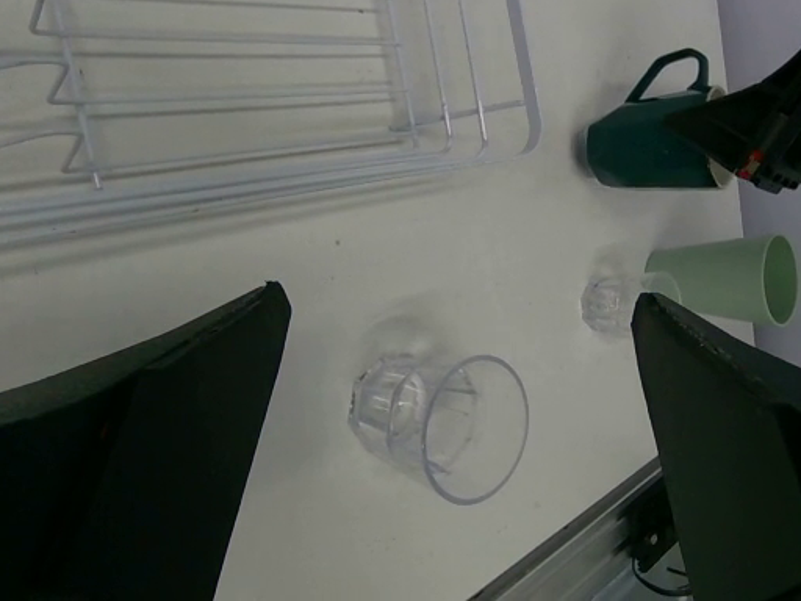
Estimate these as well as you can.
Taking the gripper as zero, is the dark green mug's sideways error toward the camera's right or left?
(A) left (B) right
(B)

On which side should I place a label so it stays clear of the dark green mug, right or left?
(A) right (B) left
(B)

Is the left half of the image free of the part of the dish rack at [226, 28]?
(A) no (B) yes
(A)

Sliding the dish rack at [226, 28] straight sideways out of the frame, which way is the shorter trip, right or left?
(A) right (B) left
(B)

